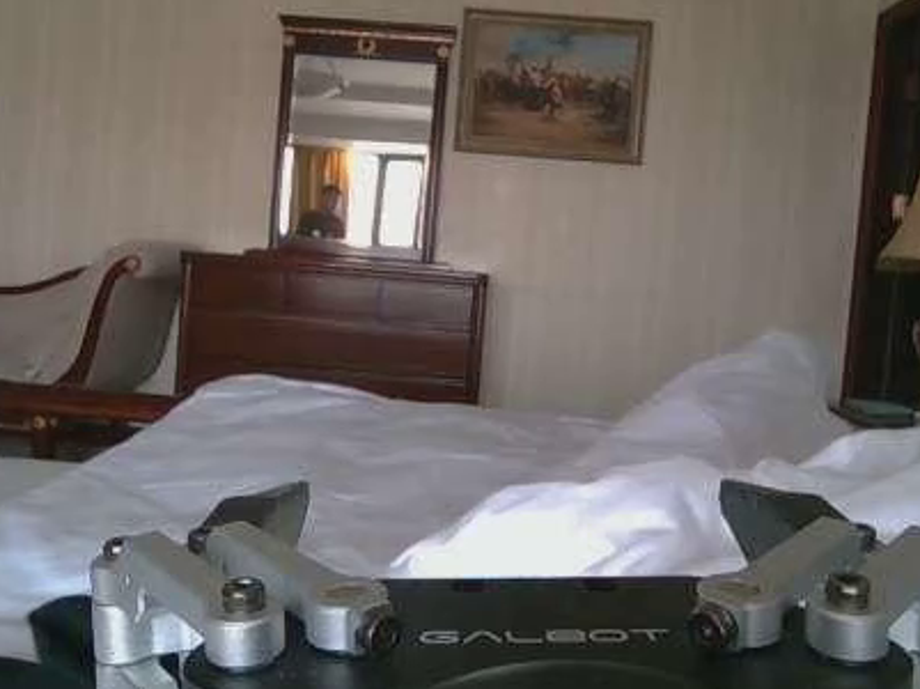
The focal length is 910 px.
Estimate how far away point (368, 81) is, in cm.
362.2
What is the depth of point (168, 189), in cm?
368.2
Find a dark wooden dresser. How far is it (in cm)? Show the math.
Position in the image: (388, 327)
Edges: (179, 319), (483, 331)
Apparent span = √((483 − 179)² + (331 − 319)²) = 304 px
Real span ≈ 110.5 cm
Distance from the camera = focal length × real span ÷ apparent span = 910 × 110.5 ÷ 304 = 330.8 cm
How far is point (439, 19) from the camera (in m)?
3.652
